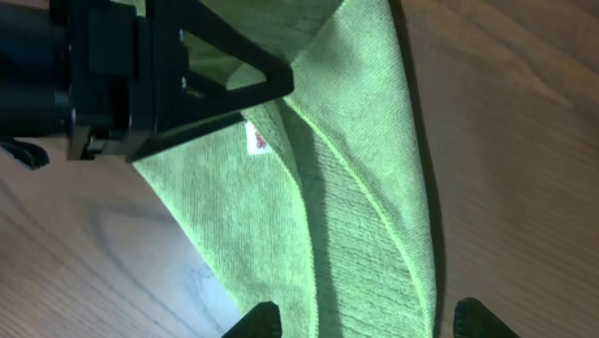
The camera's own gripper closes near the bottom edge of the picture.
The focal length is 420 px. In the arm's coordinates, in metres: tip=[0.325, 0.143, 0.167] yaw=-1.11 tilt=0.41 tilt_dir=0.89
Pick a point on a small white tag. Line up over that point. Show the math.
Small white tag: pixel (255, 142)
Where the gripper would land: (411, 218)
Offset right in the image ≈ -0.104 m
Offset up in the image ≈ 0.047 m
Image right, in the arm's axes = (cos(yaw), sin(yaw)) = (cos(-1.11), sin(-1.11)) = (0.445, -0.896)
Image up, in the arm's axes = (-sin(yaw), cos(yaw)) = (0.896, 0.445)
Move = offset right · image right + offset up · image up = -0.104 · (0.445, -0.896) + 0.047 · (0.896, 0.445) = (-0.004, 0.114) m
Target = tip + move = (0.325, 0.143) + (-0.004, 0.114) = (0.321, 0.257) m
Length of the move = √((-0.004)² + 0.114²) = 0.114 m
Lined up before the move (within 0.02 m)? 0.114 ≥ 0.02, so no
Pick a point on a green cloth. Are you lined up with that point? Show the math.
Green cloth: pixel (302, 217)
Where the gripper would land: (411, 218)
Offset right in the image ≈ -0.071 m
Offset up in the image ≈ -0.002 m
Image right, in the arm's axes = (cos(yaw), sin(yaw)) = (cos(-1.11), sin(-1.11)) = (0.445, -0.896)
Image up, in the arm's axes = (-sin(yaw), cos(yaw)) = (0.896, 0.445)
Move = offset right · image right + offset up · image up = -0.071 · (0.445, -0.896) + (-0.002) · (0.896, 0.445) = (-0.033, 0.063) m
Target = tip + move = (0.325, 0.143) + (-0.033, 0.063) = (0.292, 0.206) m
Length of the move = √((-0.033)² + 0.063²) = 0.071 m
Lined up (within 0.02 m)? 0.071 ≥ 0.02, so no
